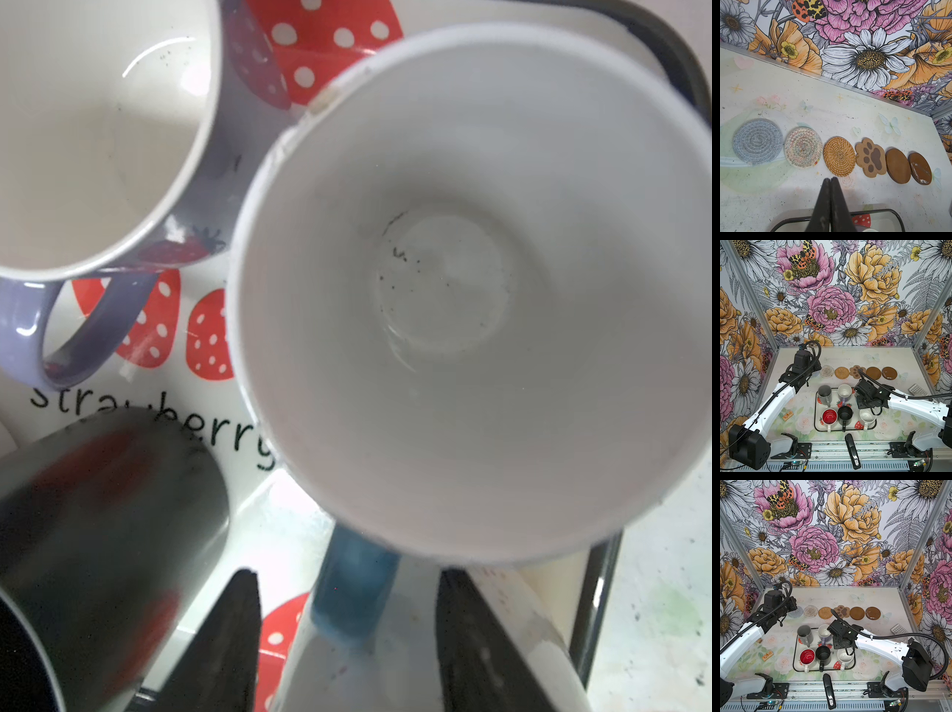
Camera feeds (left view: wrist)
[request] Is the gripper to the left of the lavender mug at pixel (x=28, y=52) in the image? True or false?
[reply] False
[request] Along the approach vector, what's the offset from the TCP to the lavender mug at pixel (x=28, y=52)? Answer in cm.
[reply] 10.2 centimeters
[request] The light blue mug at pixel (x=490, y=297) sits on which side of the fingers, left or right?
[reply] Right
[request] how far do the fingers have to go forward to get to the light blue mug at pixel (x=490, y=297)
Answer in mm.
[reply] 92 millimeters
